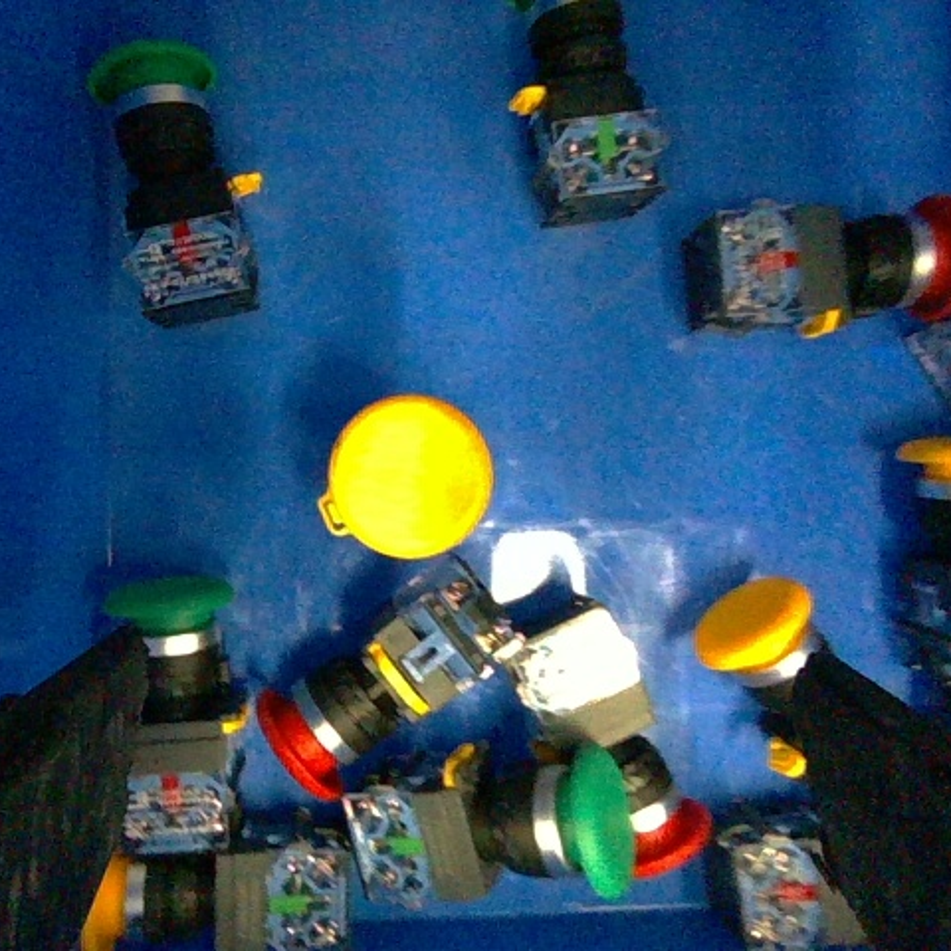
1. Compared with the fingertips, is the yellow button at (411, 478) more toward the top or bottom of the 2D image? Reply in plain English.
The yellow button at (411, 478) is closer to the top edge than the fingertips.
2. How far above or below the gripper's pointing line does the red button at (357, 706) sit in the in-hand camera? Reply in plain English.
Looks like 95 millimetres down.
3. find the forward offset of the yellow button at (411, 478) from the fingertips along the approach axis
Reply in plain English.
80 millimetres or so.
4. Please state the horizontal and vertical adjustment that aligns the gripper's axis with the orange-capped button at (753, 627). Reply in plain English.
It's 96 millimetres to the right and 81 millimetres down.
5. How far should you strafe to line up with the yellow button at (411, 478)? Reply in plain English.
Just about 5 millimetres to the left.
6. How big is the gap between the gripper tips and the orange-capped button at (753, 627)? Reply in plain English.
Around 160 millimetres, I'd say.
